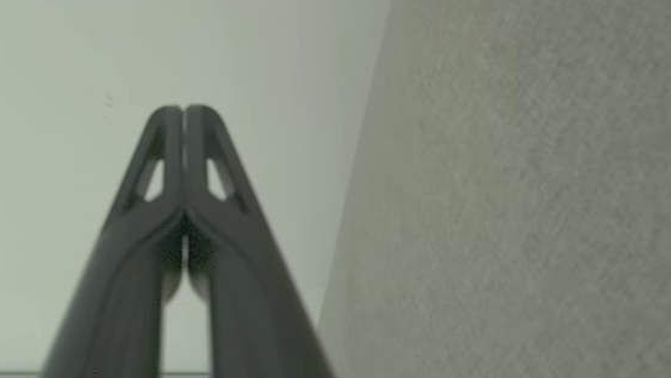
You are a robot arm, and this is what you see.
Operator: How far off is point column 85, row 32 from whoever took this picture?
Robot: 59.3cm
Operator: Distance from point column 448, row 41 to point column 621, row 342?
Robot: 15.5cm
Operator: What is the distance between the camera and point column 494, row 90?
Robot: 27.2cm
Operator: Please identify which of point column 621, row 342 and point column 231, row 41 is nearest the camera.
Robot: Point column 621, row 342
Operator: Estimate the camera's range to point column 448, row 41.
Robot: 31.0cm
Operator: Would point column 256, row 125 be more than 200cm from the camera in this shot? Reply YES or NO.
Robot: NO
